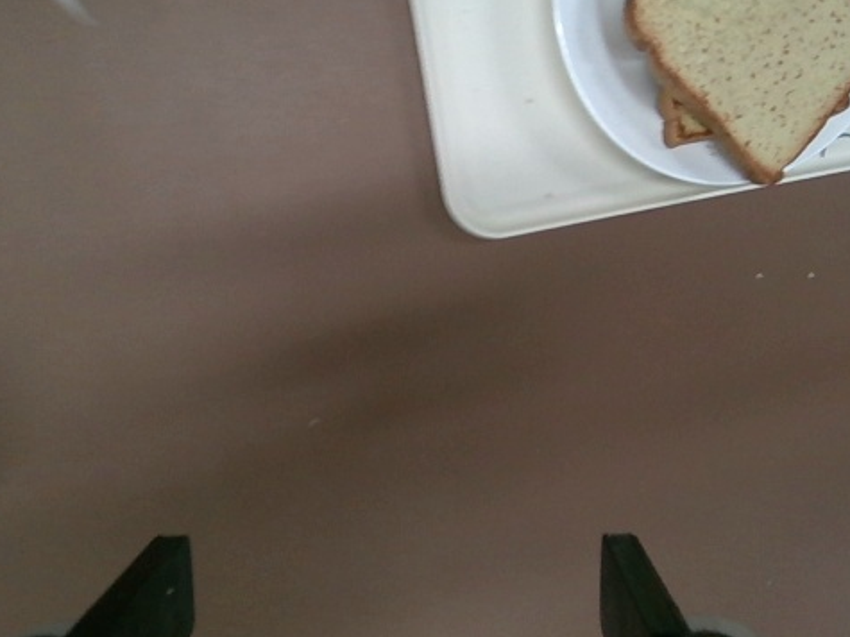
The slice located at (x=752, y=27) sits 351 mm from the gripper's fingertips.
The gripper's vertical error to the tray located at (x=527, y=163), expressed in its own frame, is 115 mm up.
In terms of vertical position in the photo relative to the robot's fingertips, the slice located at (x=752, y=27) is further up.
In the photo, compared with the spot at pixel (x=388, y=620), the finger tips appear higher.
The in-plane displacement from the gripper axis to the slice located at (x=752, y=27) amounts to 182 mm to the right and 186 mm up.
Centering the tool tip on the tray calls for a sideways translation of 63 mm to the right.
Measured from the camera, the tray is 436 mm away.
